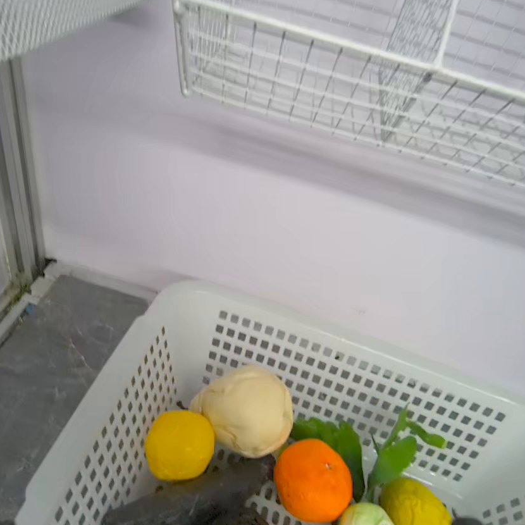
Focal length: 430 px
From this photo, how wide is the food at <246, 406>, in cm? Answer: ~6.9 centimetres
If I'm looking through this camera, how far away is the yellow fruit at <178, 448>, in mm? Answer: ~330 millimetres
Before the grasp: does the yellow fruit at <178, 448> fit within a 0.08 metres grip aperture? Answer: Yep
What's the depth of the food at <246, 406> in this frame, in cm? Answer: ~34.0 centimetres
